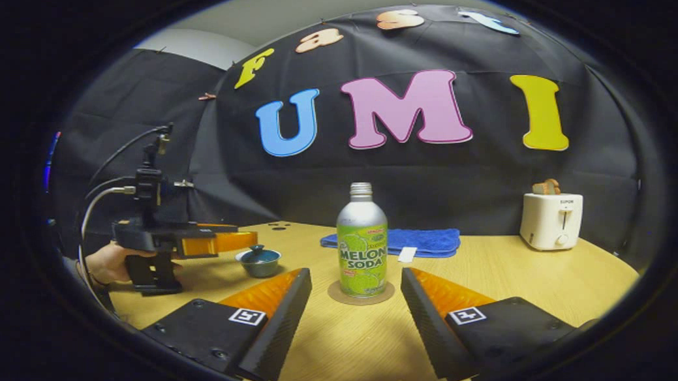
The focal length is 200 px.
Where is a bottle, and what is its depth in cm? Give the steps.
Position in the image: (361, 220)
Edges: (337, 240), (387, 240)
Size in the image = 387 - 337 = 50 px
Physical size ~ 6.1 cm
Depth = focal length * physical size / size in the image = 200 * 6.1 / 50 = 24.4 cm
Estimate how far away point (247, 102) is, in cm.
66.6
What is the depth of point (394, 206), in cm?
58.7
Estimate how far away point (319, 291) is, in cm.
25.3
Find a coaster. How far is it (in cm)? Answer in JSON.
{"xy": [358, 301], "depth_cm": 22.5}
